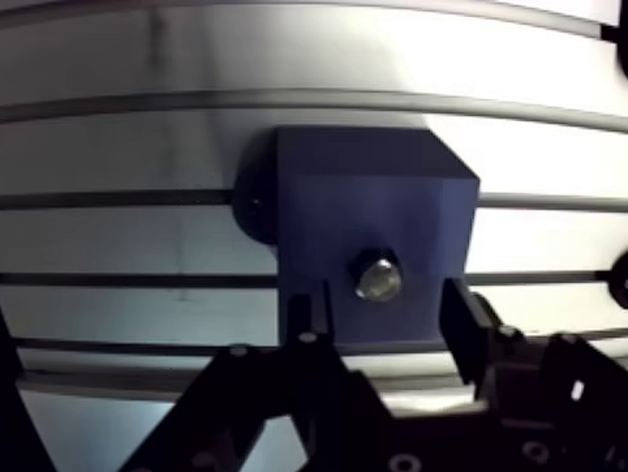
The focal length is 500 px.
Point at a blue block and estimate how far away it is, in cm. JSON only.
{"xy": [369, 183], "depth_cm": 17.1}
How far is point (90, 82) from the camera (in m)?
0.216
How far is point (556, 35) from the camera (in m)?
0.211
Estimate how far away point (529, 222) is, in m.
0.261
